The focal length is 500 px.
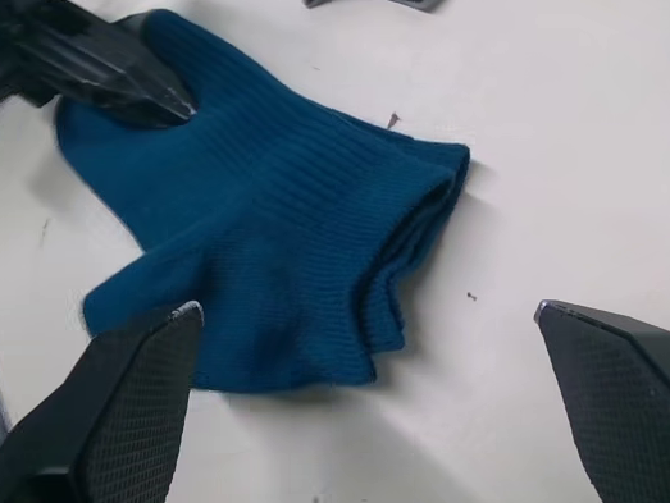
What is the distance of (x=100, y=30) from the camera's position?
206 millimetres

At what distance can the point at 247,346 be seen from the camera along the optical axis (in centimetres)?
14.7

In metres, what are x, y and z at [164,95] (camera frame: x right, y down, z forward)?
(-0.069, -0.063, 0.203)

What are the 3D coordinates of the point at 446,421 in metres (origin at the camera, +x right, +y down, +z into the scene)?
(0.030, 0.046, 0.135)

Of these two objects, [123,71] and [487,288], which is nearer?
[487,288]

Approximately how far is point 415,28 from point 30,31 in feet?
0.492

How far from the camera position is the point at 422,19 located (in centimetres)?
20.8

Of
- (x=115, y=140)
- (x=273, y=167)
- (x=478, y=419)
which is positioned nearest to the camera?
(x=478, y=419)

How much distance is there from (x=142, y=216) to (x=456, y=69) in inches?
5.27

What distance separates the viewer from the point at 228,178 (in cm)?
18.4

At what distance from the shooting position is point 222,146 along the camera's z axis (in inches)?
7.57

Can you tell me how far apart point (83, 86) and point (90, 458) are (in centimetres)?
18.0

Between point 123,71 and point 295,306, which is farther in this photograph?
point 123,71

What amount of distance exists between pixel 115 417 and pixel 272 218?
10.5cm

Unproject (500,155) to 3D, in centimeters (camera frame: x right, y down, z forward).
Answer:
(5.4, -3.2, 16.6)

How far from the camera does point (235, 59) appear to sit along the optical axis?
0.201m

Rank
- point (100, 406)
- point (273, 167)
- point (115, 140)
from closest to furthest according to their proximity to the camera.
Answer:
point (100, 406)
point (273, 167)
point (115, 140)

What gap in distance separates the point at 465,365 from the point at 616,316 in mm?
58

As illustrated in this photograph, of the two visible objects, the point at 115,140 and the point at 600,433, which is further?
the point at 115,140

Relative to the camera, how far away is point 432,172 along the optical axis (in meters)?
0.151

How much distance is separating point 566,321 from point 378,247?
0.062 metres

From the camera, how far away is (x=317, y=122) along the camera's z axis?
0.177 meters

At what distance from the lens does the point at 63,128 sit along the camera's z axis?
0.234 metres
